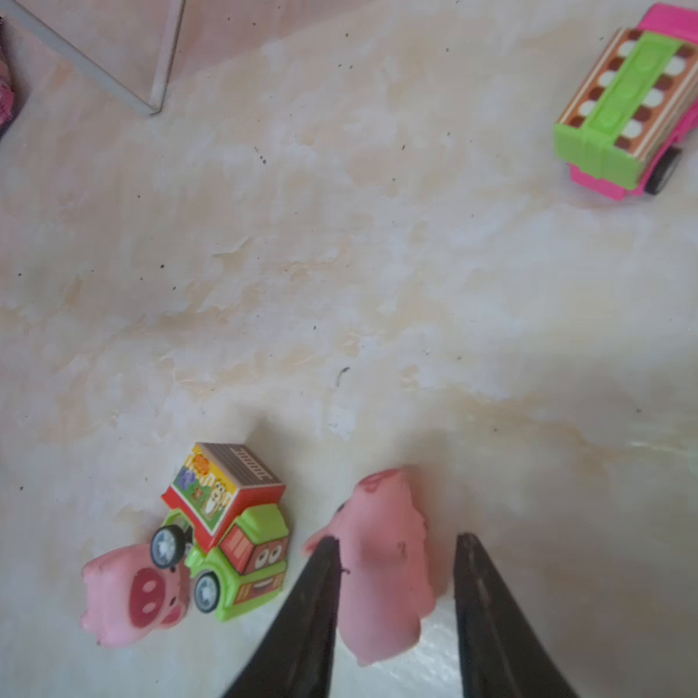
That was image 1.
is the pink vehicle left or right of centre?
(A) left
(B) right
B
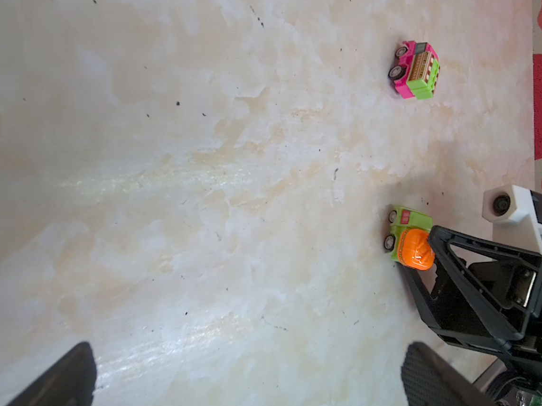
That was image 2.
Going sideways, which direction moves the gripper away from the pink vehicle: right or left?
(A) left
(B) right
A
